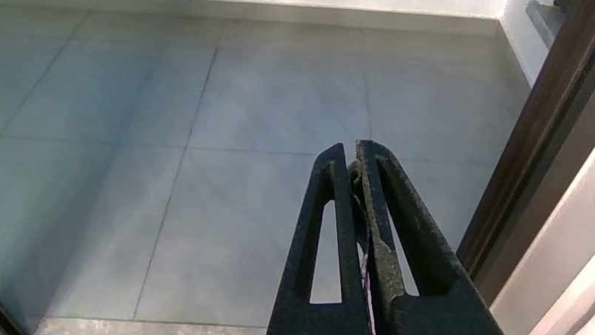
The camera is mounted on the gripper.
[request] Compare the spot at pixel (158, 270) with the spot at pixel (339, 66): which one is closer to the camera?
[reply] the spot at pixel (158, 270)
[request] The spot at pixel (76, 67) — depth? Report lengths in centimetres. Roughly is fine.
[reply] ~177 centimetres
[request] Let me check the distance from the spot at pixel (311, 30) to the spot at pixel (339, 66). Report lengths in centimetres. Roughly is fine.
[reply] ~27 centimetres
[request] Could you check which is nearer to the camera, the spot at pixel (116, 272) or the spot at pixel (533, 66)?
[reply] the spot at pixel (116, 272)
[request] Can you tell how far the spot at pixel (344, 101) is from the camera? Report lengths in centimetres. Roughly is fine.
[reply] ~169 centimetres
